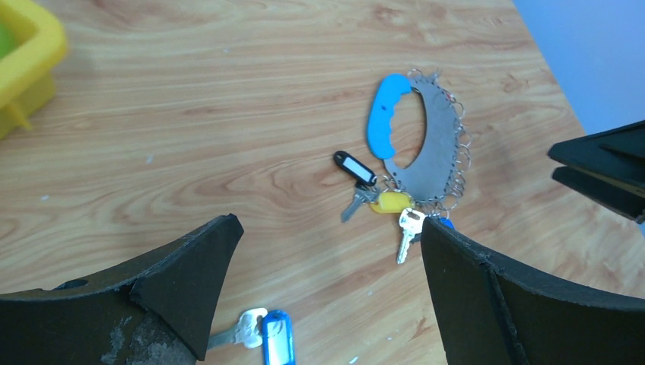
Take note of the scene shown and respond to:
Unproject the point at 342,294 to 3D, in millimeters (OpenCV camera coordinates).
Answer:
(12, 90, 273)

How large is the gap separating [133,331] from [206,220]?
178mm

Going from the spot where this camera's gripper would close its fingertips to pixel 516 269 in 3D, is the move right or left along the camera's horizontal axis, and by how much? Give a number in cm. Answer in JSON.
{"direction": "right", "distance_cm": 5.5}

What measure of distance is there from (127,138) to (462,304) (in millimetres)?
244

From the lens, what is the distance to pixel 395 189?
1.076 ft

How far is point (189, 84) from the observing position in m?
0.274

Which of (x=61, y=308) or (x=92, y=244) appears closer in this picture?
(x=61, y=308)

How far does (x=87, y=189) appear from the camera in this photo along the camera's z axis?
0.217m

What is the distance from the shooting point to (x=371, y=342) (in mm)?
270

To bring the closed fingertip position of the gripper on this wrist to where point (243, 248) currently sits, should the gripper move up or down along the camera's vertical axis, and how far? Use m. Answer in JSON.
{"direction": "down", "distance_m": 0.030}

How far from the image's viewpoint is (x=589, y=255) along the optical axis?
1.499ft

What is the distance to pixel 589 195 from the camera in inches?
13.06

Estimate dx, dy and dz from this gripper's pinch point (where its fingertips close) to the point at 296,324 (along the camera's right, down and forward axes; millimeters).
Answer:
(-23, 88, 99)

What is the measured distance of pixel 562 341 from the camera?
60mm

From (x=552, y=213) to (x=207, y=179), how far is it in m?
0.450

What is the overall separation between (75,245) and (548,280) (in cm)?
24.7

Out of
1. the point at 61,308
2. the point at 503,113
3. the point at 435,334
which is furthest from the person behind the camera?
the point at 503,113

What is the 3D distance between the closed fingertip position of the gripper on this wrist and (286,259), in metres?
0.124

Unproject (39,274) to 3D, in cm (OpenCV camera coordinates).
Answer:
(-17.0, 5.2, 19.2)

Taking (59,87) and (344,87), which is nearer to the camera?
(59,87)

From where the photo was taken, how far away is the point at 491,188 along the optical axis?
40.8 cm

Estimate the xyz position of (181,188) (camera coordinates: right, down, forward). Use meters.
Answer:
(-0.109, 0.002, 0.244)

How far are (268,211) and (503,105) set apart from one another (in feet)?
1.331

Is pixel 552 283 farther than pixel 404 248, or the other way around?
pixel 404 248

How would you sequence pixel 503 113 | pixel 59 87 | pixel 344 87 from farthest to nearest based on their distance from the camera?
pixel 503 113 > pixel 344 87 > pixel 59 87

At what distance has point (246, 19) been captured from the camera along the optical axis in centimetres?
32.4

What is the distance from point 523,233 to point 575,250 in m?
0.107
